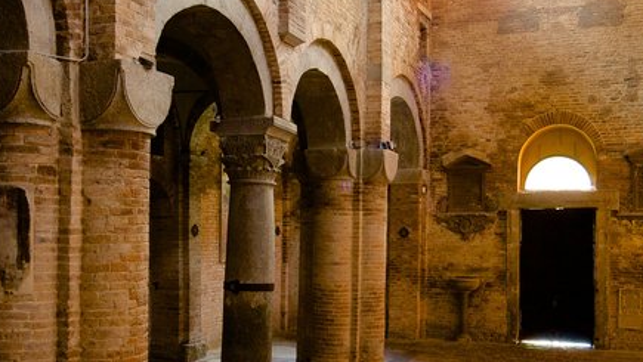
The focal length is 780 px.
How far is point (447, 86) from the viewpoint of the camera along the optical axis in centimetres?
1653

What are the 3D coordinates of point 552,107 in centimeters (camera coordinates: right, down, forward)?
(459, -144, 1577)

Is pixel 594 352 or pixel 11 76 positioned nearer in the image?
pixel 11 76

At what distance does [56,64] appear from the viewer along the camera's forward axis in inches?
223

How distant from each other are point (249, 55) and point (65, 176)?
3.47 m

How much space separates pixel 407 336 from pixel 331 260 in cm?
527

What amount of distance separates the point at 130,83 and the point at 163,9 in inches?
54.1

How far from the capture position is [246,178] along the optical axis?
9.21 meters

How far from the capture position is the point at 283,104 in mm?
9293

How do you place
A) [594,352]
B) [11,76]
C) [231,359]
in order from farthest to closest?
[594,352] > [231,359] > [11,76]

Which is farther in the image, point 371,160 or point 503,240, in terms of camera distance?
point 503,240

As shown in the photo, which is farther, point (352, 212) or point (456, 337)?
point (456, 337)

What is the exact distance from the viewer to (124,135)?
235 inches

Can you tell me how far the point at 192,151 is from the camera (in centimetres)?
1381

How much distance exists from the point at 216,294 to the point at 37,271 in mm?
9183

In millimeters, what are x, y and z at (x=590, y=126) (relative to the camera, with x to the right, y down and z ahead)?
(5271, -1042, 15493)

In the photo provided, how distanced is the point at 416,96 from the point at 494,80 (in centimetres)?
175

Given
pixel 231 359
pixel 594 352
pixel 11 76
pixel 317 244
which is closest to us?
pixel 11 76

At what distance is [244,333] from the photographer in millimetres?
9202

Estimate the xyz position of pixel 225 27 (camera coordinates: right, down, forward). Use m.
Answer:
(-1.02, -1.61, 8.39)

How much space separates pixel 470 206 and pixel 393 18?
4827mm

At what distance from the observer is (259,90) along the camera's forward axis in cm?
897

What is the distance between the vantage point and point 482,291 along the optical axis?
16.0m
